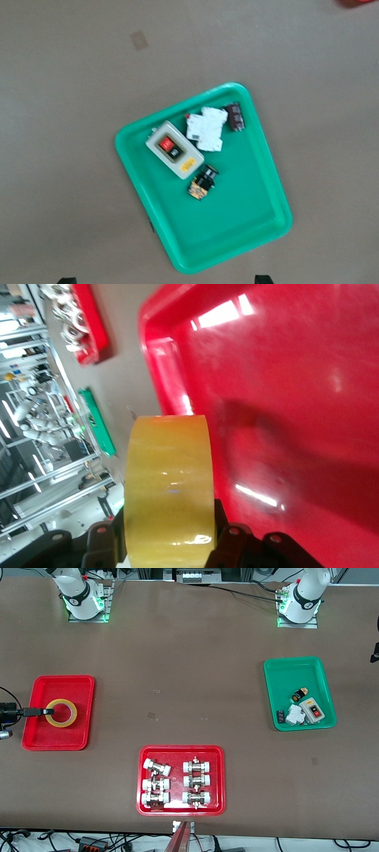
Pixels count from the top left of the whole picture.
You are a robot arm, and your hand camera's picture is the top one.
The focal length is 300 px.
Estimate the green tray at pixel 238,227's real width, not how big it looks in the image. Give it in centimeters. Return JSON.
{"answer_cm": 26.3}
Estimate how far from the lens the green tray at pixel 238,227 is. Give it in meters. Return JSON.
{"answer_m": 0.633}
